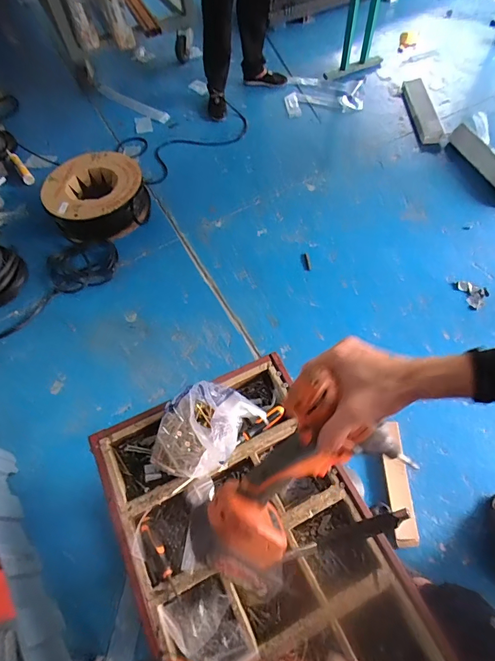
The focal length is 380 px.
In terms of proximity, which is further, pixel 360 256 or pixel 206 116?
pixel 206 116

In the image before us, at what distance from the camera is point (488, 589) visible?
1077 mm

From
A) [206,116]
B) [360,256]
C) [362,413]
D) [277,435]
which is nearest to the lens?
[362,413]

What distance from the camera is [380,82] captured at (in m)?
2.099

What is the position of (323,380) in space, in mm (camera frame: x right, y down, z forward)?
(78, 51, 392)

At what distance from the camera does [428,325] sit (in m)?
1.483

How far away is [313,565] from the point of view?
57.4 centimetres

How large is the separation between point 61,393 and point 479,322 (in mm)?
1600

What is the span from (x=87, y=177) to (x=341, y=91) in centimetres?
139.6

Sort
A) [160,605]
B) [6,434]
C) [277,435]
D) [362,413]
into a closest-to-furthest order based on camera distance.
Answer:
[362,413], [160,605], [277,435], [6,434]

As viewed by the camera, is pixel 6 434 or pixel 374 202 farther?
pixel 374 202

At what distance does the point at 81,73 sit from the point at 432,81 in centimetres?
200.8

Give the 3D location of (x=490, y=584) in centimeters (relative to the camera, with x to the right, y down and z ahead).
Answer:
(68.6, 71.6, 108.3)

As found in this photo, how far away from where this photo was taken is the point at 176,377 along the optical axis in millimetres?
1438

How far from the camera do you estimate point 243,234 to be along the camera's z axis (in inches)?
68.06

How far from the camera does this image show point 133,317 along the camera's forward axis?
1.538 metres

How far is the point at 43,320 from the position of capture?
62.30 inches

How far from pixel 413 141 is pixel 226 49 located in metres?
1.178

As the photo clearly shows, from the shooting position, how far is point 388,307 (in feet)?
5.008

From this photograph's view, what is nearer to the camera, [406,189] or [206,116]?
[406,189]

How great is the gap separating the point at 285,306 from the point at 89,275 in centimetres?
83.1

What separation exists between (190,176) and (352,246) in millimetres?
886

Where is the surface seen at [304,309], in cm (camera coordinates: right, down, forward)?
(23.1, -8.3, 154.5)
